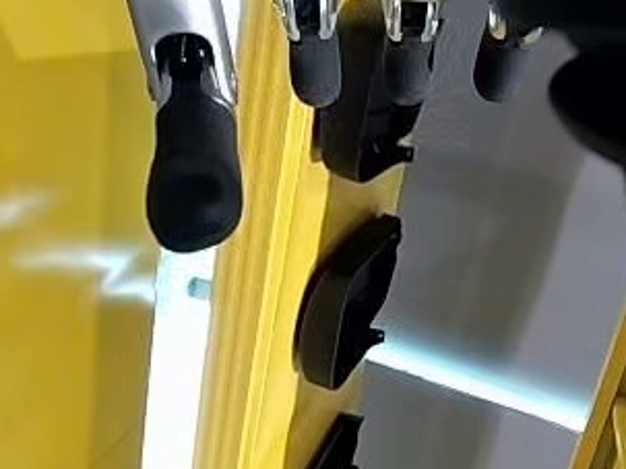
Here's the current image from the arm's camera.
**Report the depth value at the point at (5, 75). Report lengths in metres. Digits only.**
0.632

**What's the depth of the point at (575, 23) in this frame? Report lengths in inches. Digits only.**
2.3

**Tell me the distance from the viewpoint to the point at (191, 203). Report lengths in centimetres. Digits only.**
10.2

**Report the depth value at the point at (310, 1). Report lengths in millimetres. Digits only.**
158

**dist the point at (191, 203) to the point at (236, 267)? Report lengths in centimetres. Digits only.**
30.7

